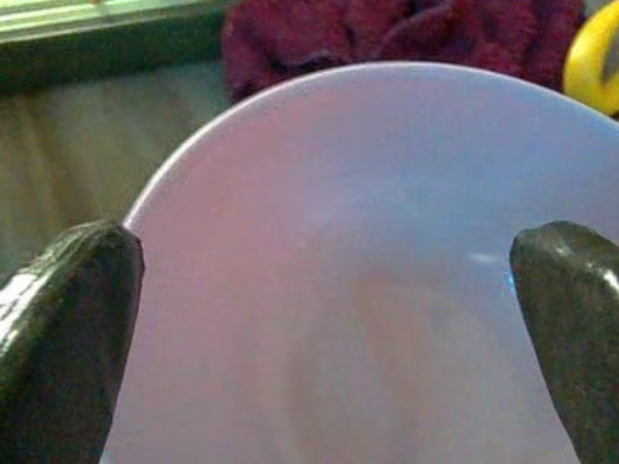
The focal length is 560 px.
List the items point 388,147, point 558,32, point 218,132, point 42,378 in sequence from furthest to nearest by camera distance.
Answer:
point 558,32
point 388,147
point 218,132
point 42,378

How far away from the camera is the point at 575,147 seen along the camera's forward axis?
0.150 metres

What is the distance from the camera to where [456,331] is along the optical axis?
17.2cm

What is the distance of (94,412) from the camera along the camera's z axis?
7.7 cm

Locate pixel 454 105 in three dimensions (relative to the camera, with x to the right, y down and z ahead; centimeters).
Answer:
(4.1, -3.5, 15.6)

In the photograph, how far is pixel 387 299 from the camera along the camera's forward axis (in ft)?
0.580

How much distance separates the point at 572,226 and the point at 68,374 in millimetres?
80

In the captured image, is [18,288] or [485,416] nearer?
[18,288]

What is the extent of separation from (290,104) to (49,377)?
0.318ft

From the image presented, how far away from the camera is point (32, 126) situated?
221mm

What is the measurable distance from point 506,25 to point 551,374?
0.503 feet

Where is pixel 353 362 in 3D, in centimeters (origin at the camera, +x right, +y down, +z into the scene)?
(1.3, 3.8, 16.6)

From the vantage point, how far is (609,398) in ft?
0.231

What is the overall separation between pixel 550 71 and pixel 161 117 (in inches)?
5.82

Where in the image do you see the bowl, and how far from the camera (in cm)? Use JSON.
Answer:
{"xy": [432, 313], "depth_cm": 17.5}

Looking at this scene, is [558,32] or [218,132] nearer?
[218,132]

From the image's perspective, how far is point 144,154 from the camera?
0.697 ft

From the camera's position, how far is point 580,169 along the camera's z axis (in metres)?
0.151
